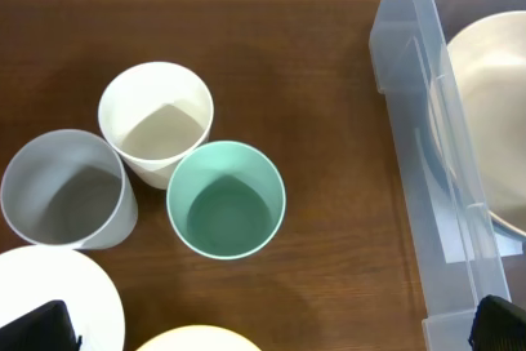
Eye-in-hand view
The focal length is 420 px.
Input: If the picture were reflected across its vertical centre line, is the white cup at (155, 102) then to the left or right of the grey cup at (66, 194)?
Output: left
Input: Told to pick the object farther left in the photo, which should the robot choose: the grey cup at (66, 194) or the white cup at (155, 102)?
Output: the grey cup
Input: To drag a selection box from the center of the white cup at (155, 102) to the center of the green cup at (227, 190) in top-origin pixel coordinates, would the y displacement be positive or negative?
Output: positive
